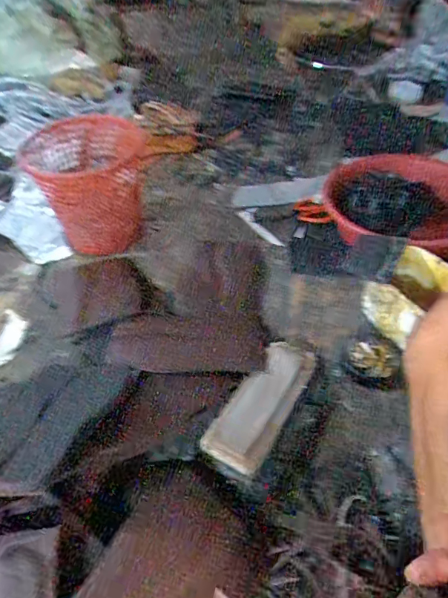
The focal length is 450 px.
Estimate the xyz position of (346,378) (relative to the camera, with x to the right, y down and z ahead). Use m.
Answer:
(0.201, 0.132, 0.735)

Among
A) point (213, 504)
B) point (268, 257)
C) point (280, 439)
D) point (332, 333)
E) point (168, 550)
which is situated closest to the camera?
point (168, 550)

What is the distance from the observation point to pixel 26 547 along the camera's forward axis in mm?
474

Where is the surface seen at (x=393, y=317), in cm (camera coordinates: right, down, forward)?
(28.0, 3.0, 73.6)

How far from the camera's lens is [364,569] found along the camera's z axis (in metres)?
0.51

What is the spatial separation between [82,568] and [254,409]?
0.31 metres

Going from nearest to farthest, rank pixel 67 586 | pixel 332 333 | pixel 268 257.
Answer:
pixel 67 586
pixel 332 333
pixel 268 257

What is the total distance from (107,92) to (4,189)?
61.2 cm

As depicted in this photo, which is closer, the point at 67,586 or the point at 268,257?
the point at 67,586

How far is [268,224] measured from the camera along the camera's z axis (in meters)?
1.15

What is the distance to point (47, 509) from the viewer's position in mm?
511

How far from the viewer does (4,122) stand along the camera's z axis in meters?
1.45

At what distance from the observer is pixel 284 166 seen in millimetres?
1105

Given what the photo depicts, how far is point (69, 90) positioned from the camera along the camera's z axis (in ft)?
5.59

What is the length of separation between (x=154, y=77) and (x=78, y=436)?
6.935 feet

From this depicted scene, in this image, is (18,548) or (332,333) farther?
(332,333)

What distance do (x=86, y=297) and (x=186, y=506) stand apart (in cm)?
47.3

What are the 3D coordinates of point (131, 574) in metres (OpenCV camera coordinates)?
(-0.103, 0.307, 0.496)

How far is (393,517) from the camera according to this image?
1.867 ft

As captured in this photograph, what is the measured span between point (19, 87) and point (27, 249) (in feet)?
2.30

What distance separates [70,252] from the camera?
3.478 ft

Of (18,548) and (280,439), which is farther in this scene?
(280,439)

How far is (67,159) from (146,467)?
94.5cm
